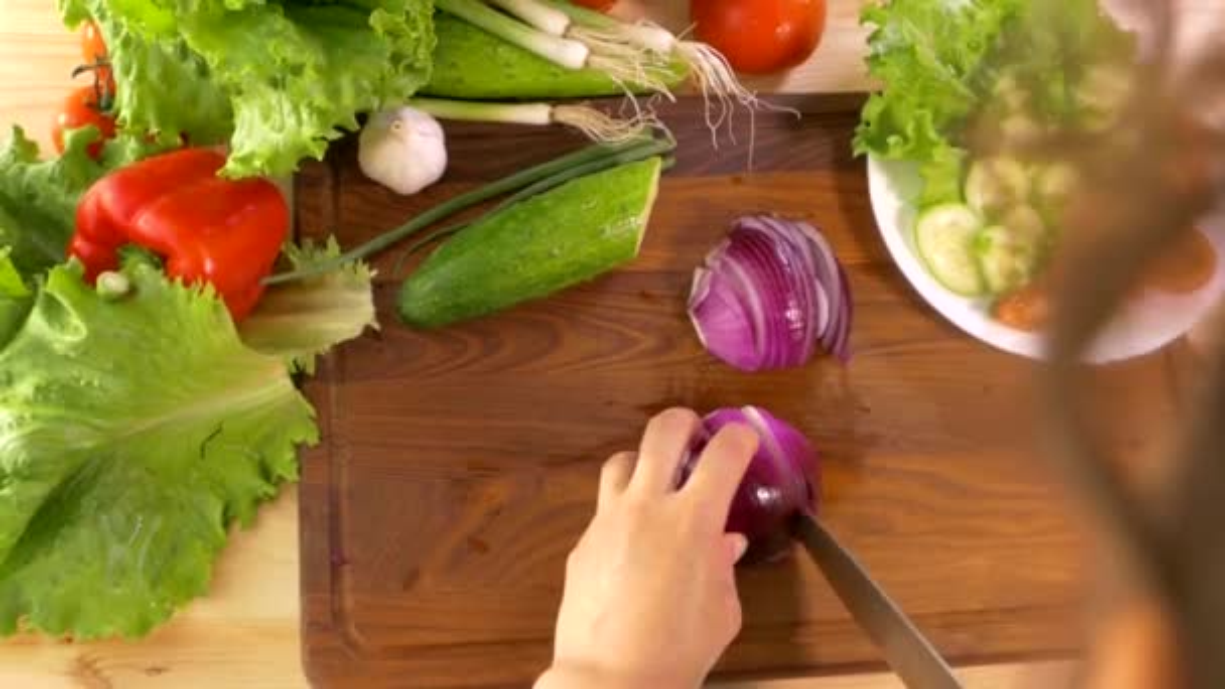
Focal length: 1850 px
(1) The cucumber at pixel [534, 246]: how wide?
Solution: roughly 4.7 cm
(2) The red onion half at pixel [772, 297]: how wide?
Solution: roughly 8.2 cm
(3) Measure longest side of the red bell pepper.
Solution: roughly 9.9 cm
